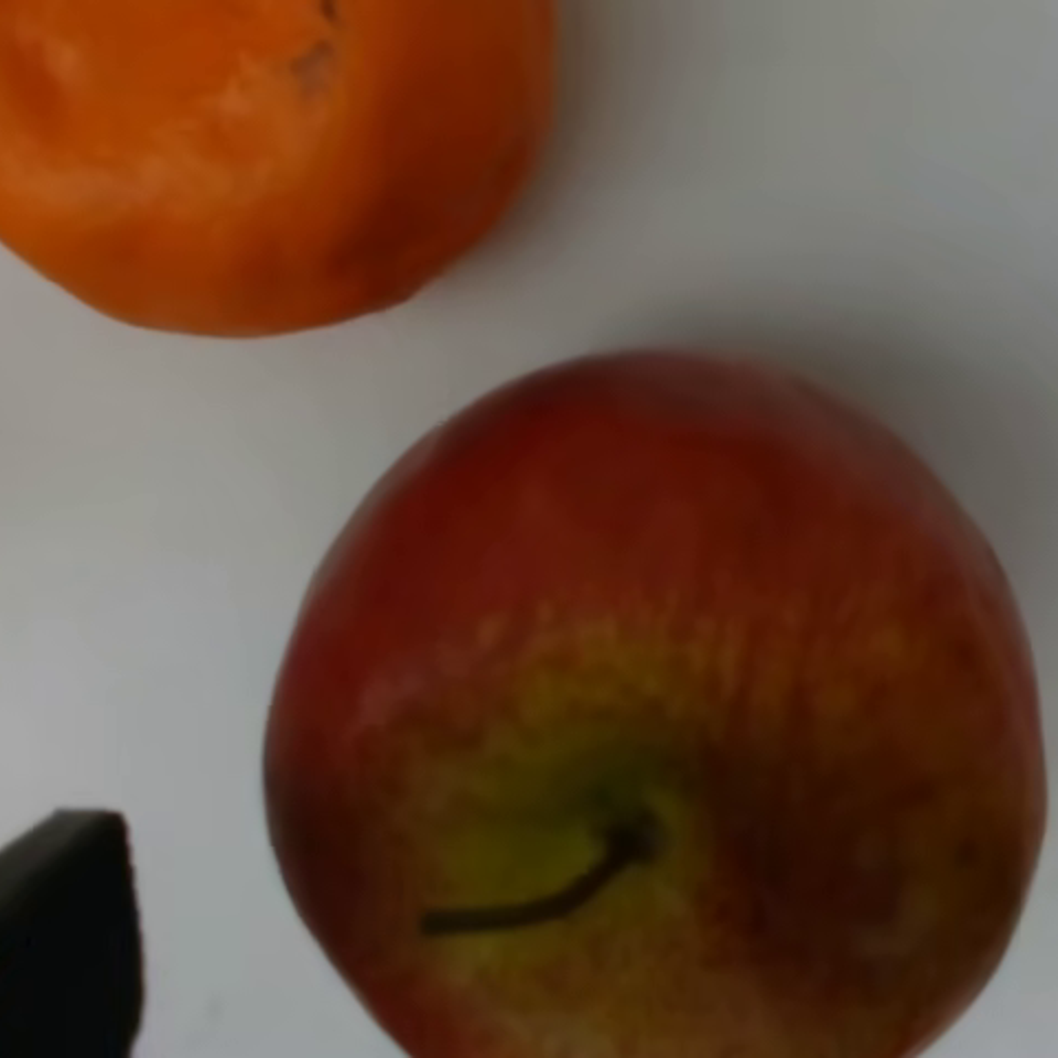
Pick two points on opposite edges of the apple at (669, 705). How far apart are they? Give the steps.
True size: about 7.5 cm
Opposite edges: (274, 705), (1037, 705)
Apparent size = 1037 - 274 = 763 px
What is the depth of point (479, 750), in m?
0.118
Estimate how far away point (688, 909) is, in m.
0.119
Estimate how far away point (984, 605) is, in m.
0.127
